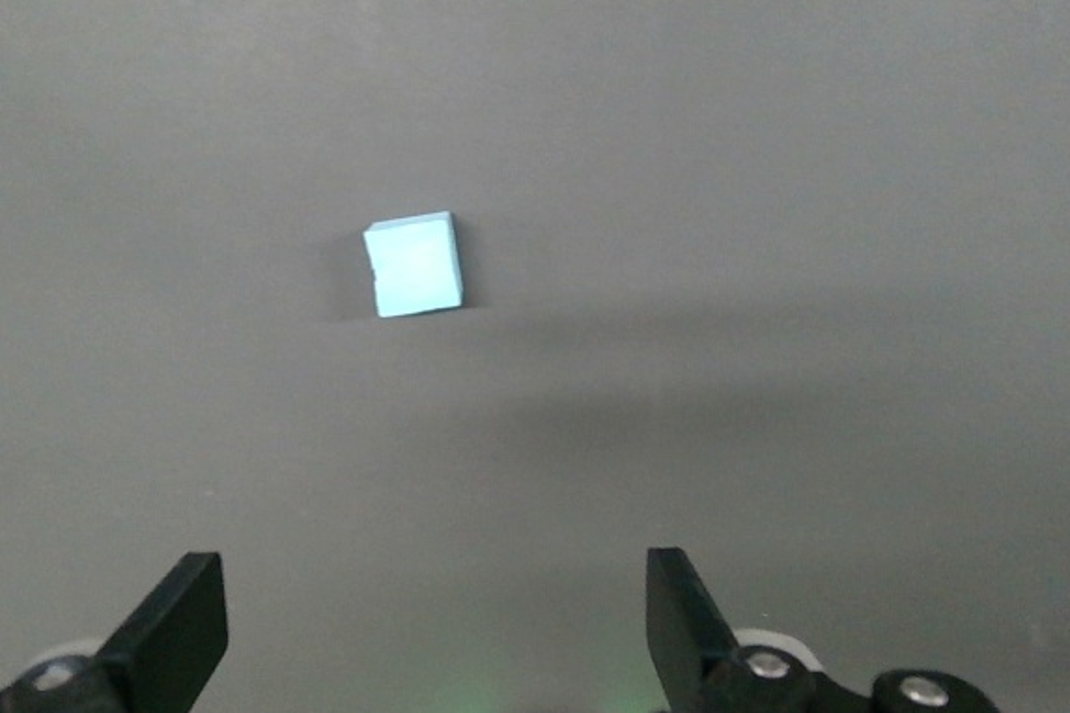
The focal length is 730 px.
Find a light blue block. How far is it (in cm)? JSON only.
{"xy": [413, 251], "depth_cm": 51.0}
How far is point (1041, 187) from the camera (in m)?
0.557
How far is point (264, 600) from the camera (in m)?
0.634
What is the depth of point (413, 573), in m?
0.630
